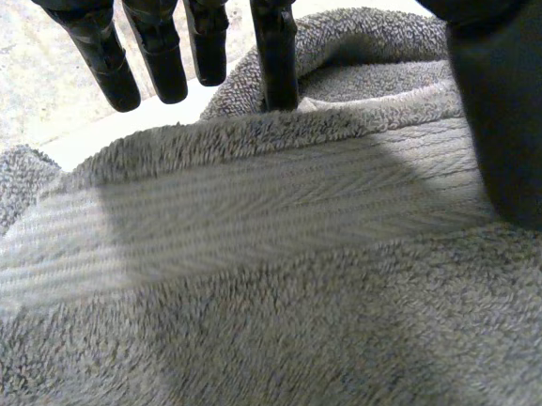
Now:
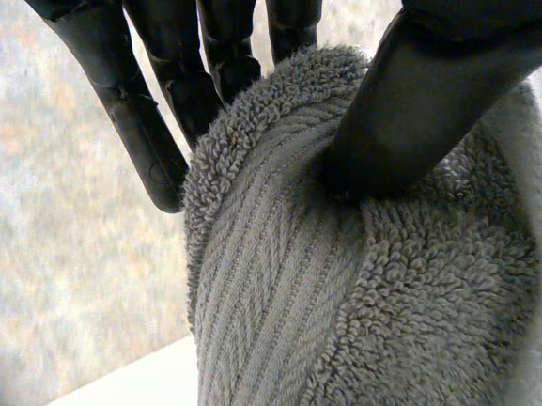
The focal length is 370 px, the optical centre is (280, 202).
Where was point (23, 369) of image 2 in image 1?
out of view
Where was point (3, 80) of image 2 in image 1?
out of view
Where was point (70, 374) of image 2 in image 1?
out of view
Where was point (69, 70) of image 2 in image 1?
out of view
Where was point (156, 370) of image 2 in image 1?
out of view
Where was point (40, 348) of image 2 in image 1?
out of view
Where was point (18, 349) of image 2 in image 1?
out of view
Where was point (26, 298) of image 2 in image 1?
out of view
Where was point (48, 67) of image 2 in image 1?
out of view
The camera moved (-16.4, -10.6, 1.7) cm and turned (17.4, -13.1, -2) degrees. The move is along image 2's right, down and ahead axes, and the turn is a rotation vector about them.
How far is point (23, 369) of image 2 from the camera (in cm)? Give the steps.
Match in image 1: out of view, so can't triangulate
Depth by eye ≈ 56.6 cm
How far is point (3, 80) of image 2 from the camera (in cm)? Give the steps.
Match in image 1: out of view, so can't triangulate
Depth by eye ≈ 53.5 cm
